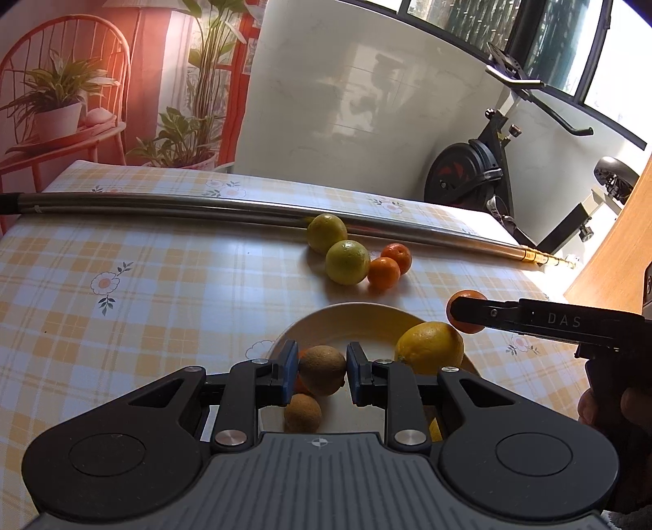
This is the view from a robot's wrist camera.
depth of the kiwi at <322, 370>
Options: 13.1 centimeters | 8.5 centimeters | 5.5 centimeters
13.1 centimeters
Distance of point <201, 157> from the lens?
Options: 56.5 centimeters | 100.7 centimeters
100.7 centimeters
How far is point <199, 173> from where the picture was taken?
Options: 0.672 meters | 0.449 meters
0.449 meters
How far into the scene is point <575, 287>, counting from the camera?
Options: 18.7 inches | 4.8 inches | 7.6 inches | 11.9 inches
18.7 inches
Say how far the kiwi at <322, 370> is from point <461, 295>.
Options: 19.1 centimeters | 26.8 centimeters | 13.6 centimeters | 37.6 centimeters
13.6 centimeters
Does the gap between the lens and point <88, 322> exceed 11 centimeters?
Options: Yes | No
Yes
